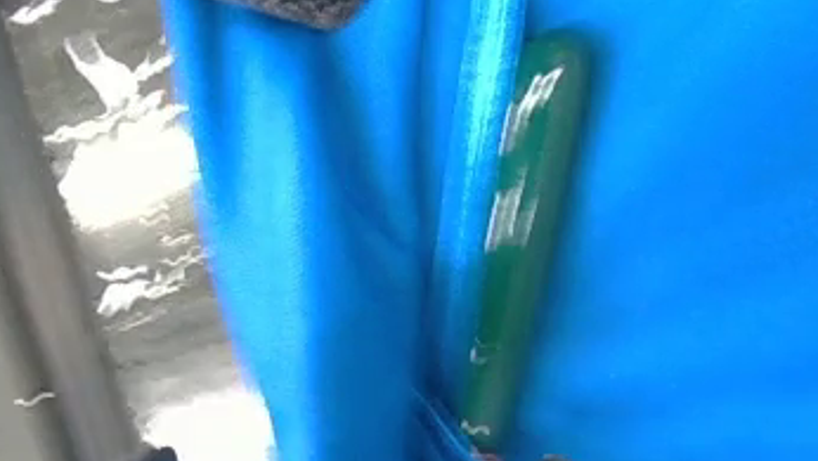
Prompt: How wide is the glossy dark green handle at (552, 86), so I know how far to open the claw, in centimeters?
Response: 1.3 cm

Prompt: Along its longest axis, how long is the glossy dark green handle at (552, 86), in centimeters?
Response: 8.5 cm

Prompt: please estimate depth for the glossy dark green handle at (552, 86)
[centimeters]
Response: 17.6 cm

